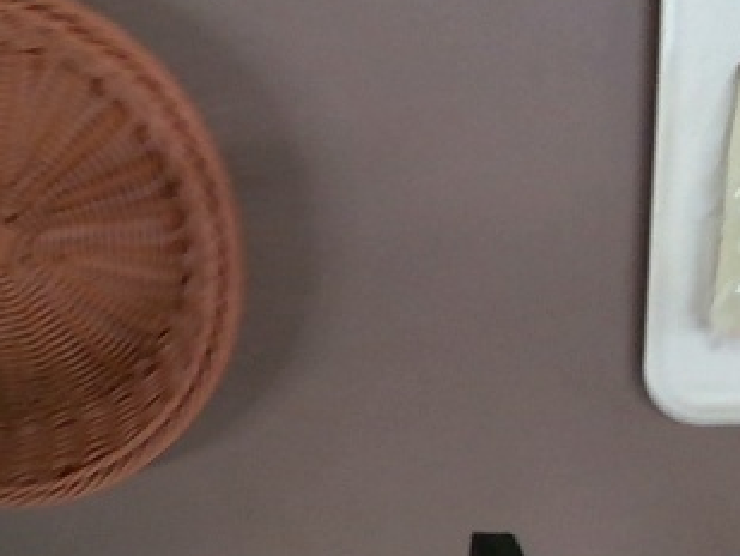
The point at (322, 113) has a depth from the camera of 49.9 cm.
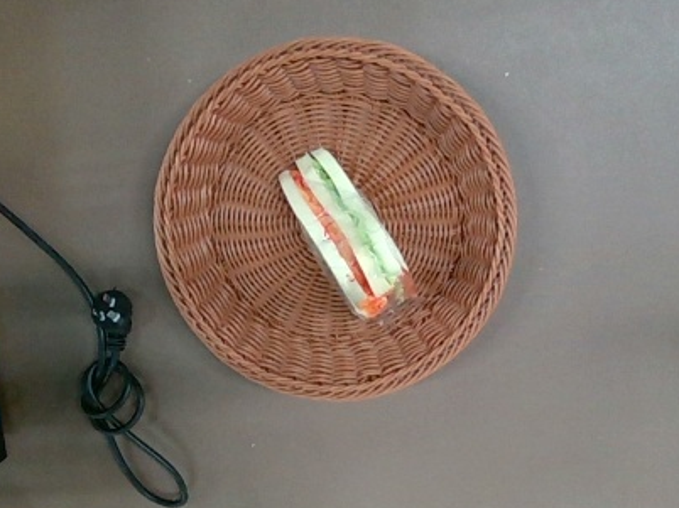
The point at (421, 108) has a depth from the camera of 54.1 cm.
